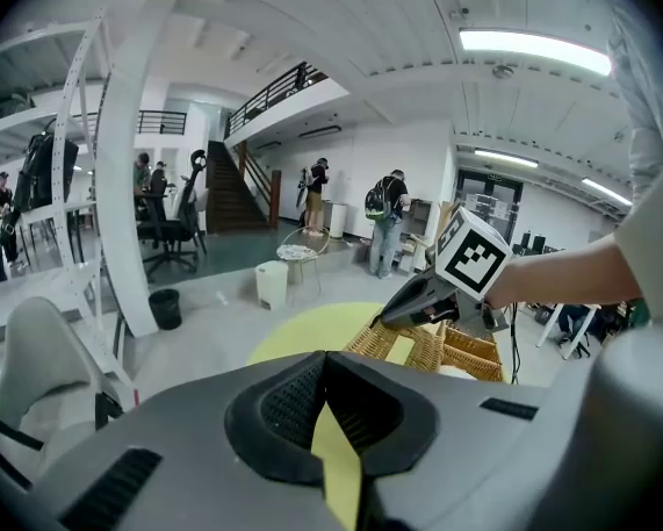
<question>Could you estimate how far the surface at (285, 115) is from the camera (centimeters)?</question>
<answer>Depth: 273.2 centimeters.</answer>
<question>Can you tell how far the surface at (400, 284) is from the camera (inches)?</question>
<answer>The surface at (400, 284) sits about 101.8 inches away.</answer>
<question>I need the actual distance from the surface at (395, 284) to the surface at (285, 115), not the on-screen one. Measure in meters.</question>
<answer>Roughly 3.721 meters in a straight line.</answer>
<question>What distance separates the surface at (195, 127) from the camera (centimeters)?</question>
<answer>It's about 206.1 centimeters away.</answer>
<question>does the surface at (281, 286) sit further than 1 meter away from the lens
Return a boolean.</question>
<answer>true</answer>
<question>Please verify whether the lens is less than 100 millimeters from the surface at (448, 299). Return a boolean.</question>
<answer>false</answer>
